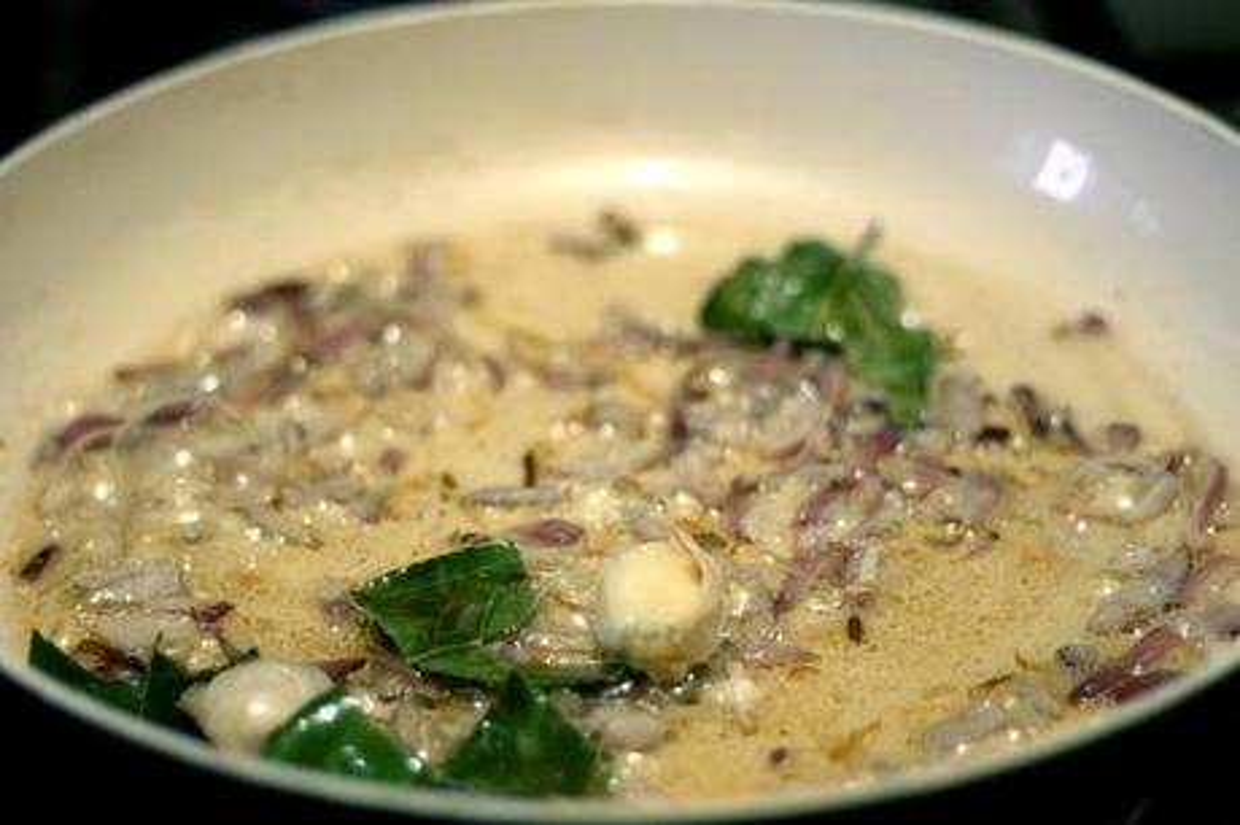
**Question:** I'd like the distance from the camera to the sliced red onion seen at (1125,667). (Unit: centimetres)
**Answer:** 47.0 centimeters.

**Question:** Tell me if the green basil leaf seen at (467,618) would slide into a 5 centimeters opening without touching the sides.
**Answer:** Yes.

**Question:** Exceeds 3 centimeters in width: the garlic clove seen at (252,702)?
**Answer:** No.

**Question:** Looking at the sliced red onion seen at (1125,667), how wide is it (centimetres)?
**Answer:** 0.7 centimeters.

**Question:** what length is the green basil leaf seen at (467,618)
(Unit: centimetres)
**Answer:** 4.7 centimeters.

